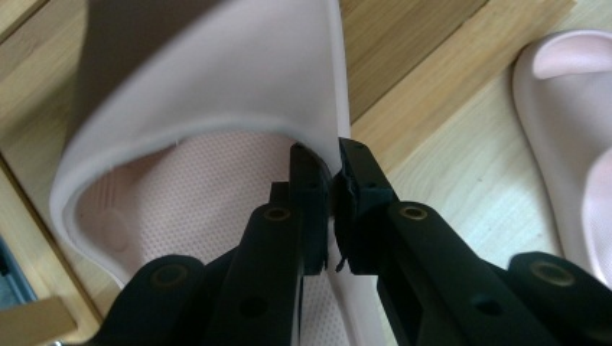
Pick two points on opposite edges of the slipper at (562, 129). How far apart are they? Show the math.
Actual size ≈ 21.5 cm
Endpoints: (562, 32), (562, 251)
Size in the image = 251 - 32 = 219 px
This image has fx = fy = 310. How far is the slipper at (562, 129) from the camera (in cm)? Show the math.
Distance = focal length * actual size / size in the image = 310 * 21.5 / 219 = 30.4 cm
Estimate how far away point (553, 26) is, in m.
0.326
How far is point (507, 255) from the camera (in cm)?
30.0
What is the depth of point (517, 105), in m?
0.314
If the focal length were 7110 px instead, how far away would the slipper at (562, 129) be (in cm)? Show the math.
Distance = focal length * actual size / size in the image = 7110 * 21.5 / 219 = 698.0 cm
